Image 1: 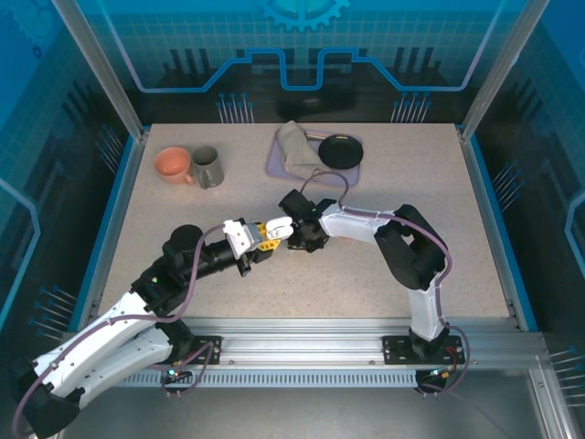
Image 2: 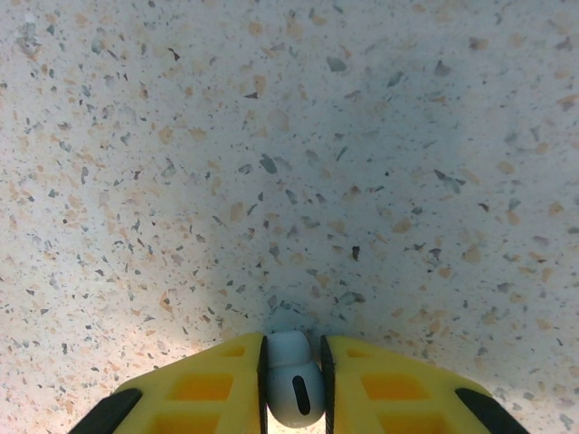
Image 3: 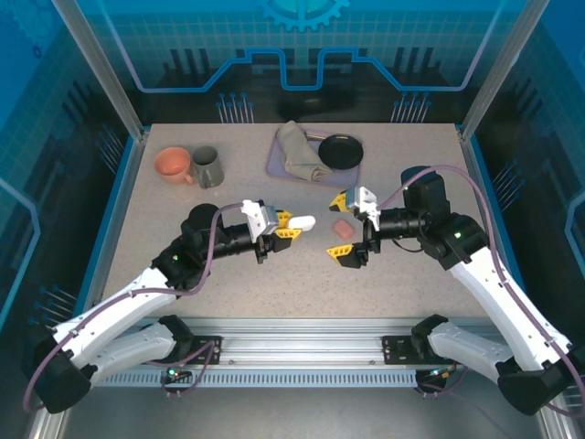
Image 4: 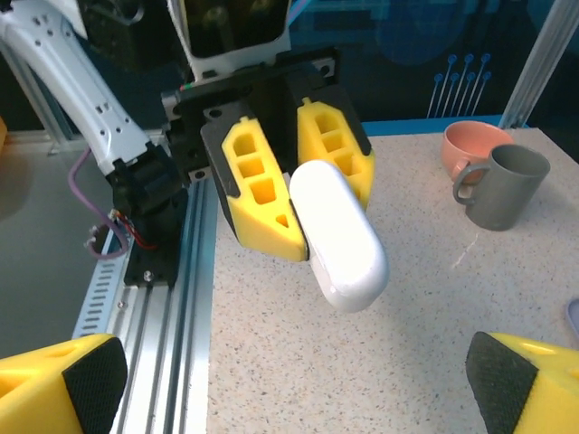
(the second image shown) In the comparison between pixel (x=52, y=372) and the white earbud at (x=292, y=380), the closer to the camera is the white earbud at (x=292, y=380).
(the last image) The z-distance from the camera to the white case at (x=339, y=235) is 12.7 centimetres.
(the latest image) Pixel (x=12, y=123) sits 73.9 centimetres from the camera.
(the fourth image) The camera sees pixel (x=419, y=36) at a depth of 70.3 centimetres.
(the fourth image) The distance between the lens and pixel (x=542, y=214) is 59.1 centimetres.
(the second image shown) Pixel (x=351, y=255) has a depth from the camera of 8.5 centimetres.
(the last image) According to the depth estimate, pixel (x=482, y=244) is 54.5 centimetres from the camera.
